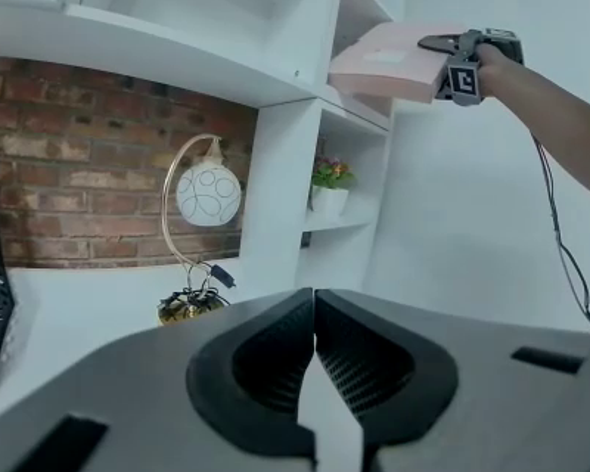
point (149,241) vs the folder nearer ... The folder
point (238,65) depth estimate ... 261 mm
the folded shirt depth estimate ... Folded shirt not visible
